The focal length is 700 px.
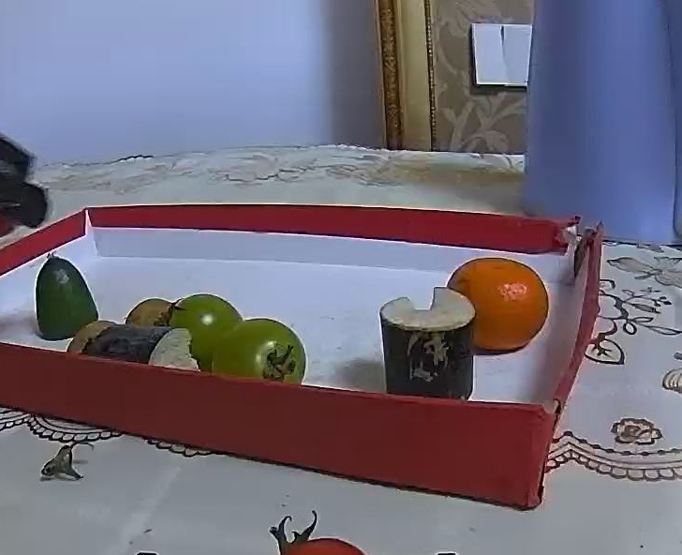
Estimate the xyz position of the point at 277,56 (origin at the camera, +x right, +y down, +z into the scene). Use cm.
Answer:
(-9.2, -34.3, 104.5)

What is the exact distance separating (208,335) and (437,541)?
4.69 inches

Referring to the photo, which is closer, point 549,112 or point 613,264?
point 613,264

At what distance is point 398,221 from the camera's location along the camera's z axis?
380mm

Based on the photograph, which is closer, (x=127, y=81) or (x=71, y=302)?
(x=71, y=302)

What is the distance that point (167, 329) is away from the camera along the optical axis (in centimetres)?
24.5

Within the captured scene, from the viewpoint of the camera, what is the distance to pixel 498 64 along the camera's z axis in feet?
3.097

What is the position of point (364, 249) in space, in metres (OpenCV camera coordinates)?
(0.013, -0.015, 0.388)

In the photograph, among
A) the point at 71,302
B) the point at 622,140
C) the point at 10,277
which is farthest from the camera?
the point at 622,140

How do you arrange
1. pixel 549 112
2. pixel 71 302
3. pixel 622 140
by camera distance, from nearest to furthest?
pixel 71 302 < pixel 622 140 < pixel 549 112

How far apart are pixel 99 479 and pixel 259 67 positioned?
0.921 meters

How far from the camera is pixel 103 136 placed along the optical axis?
108.6cm

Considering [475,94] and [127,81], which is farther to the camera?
[127,81]

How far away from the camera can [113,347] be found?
241 mm

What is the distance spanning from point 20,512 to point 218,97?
0.939 meters

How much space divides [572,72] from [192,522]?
1.205 feet

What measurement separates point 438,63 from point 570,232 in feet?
2.192

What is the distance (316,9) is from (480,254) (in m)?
0.774

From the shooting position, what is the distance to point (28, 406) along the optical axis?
261 millimetres

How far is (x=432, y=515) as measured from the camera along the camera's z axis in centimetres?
19.5

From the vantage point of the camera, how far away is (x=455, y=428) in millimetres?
192

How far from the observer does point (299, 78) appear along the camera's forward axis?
41.51 inches

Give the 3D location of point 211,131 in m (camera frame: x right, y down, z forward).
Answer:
(-0.200, -0.234, 1.082)
